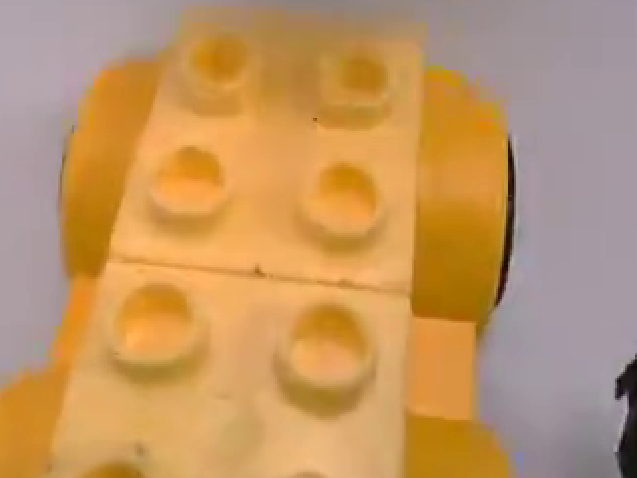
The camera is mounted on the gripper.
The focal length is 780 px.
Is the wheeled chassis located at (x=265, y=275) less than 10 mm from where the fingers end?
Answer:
No.
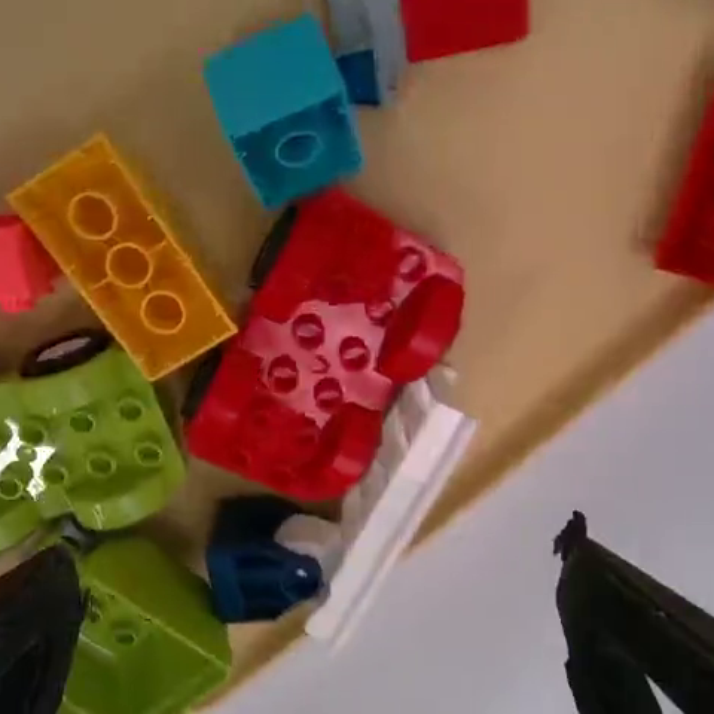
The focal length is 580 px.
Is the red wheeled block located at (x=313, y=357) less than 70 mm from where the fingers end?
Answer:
No.
